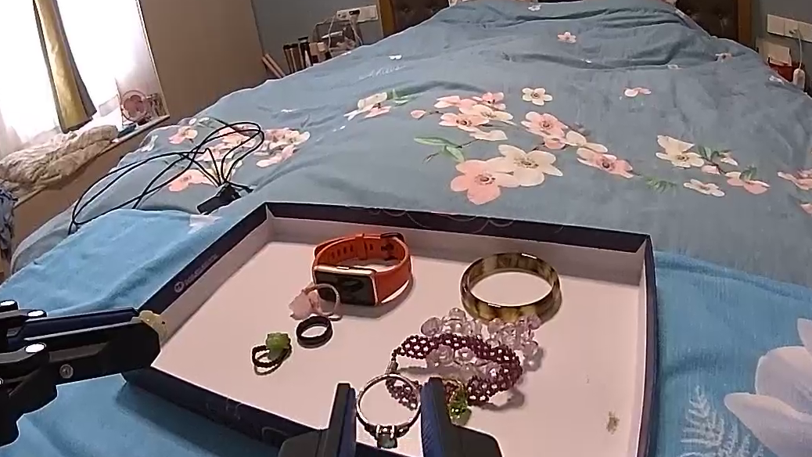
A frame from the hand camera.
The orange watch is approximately 6.3 centimeters in width.
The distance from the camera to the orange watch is 29.5 centimeters.
